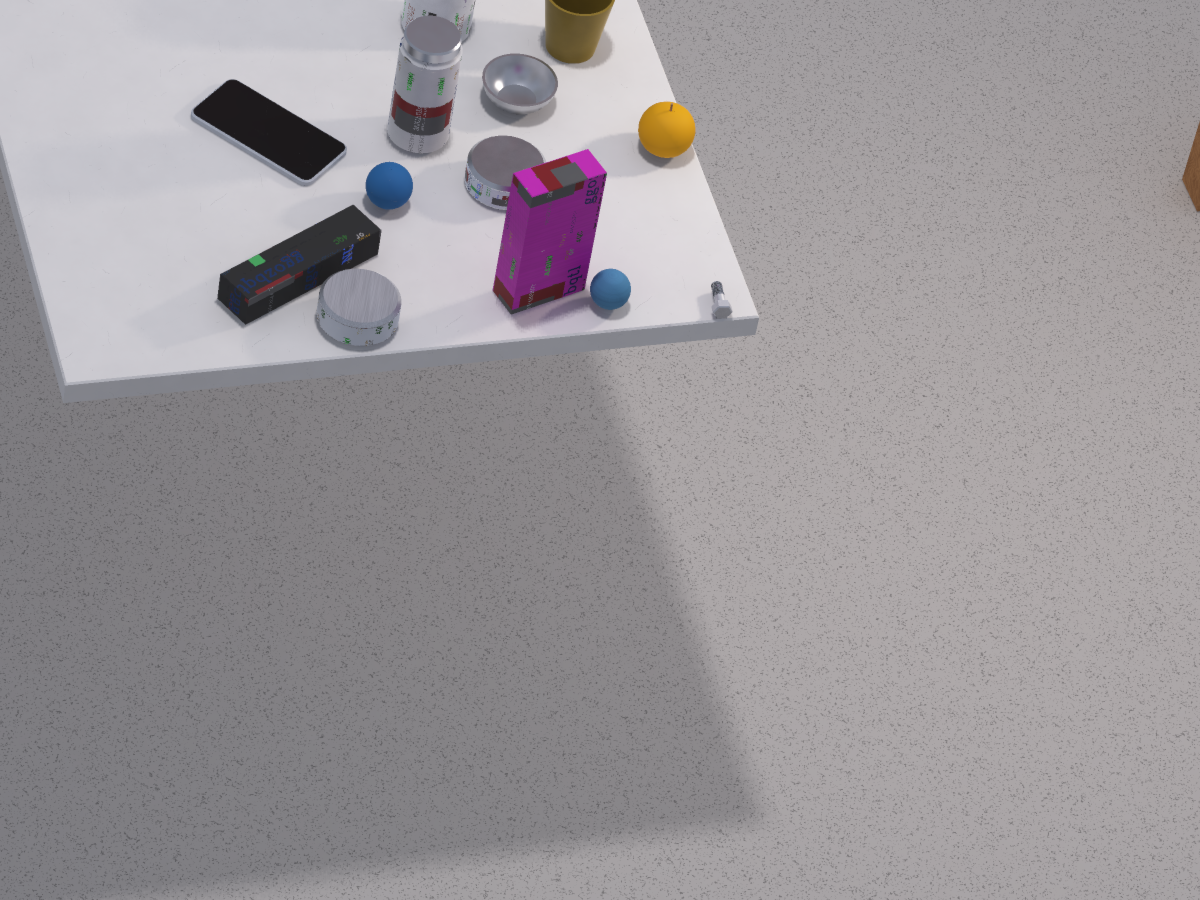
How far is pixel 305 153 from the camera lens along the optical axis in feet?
18.626

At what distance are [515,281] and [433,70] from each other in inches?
9.97

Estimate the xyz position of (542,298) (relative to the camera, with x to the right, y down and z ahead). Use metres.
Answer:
(-0.060, -0.157, 5.577)

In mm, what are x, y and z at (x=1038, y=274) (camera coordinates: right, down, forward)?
(554, -222, 6787)

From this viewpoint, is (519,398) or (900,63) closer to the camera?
(519,398)

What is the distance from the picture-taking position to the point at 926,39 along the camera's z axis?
7.059 m

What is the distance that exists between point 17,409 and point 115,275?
2.925 feet

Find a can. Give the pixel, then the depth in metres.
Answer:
(498,167), 5.664 metres

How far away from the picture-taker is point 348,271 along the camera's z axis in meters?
5.529

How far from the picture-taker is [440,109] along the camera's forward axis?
5.665 metres

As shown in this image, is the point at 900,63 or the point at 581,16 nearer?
the point at 581,16

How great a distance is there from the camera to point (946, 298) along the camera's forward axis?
22.095 feet

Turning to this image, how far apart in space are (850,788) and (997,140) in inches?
44.50

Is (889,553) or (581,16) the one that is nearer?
(581,16)

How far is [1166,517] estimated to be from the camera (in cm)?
652.9

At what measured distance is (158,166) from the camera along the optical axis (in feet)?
18.521

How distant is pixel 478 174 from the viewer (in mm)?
5654

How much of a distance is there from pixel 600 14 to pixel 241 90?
0.396 metres
